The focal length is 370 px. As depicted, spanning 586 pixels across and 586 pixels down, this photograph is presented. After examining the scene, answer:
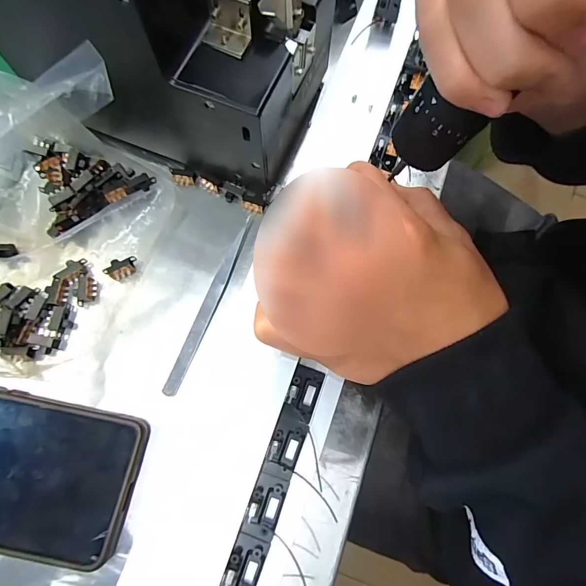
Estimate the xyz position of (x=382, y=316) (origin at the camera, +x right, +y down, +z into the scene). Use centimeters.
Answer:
(4.3, 1.1, 17.3)

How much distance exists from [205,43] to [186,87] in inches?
1.14

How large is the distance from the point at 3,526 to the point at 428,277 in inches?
10.05

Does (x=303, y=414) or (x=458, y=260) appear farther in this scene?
(x=303, y=414)

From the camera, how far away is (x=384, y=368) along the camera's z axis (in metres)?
0.19

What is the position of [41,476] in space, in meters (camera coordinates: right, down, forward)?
(-0.140, 0.102, 0.205)

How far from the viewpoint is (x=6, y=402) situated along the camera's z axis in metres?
0.22

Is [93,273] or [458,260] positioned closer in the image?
[458,260]

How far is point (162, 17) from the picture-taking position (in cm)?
20.3

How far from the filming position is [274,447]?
0.19 m

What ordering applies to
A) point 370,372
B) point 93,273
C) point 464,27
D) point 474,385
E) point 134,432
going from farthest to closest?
point 93,273, point 134,432, point 370,372, point 474,385, point 464,27

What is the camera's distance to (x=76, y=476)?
8.06 inches

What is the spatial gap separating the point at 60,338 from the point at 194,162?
15.1cm

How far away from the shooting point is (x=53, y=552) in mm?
195

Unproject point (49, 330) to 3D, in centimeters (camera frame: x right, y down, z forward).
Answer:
(-15.5, 2.4, 23.7)

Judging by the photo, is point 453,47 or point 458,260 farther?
point 458,260

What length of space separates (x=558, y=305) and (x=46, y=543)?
1.257ft

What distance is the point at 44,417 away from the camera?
0.22m

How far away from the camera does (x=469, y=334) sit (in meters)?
0.17

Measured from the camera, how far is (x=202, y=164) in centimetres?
27.2

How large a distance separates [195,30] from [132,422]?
232mm

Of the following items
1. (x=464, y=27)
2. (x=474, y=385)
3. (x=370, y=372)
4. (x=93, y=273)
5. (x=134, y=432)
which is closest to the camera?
(x=464, y=27)

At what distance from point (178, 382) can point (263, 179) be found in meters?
0.15
